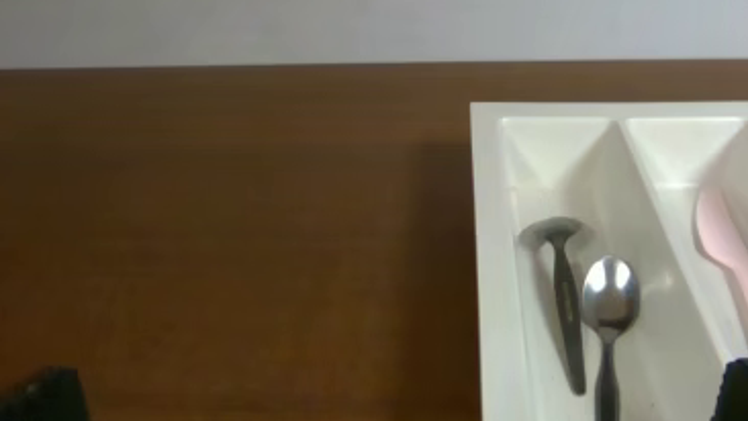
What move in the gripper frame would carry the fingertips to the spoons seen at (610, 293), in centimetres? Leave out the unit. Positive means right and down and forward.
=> 9.9, 12.8, 19.3
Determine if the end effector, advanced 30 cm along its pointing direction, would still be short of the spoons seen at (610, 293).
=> No
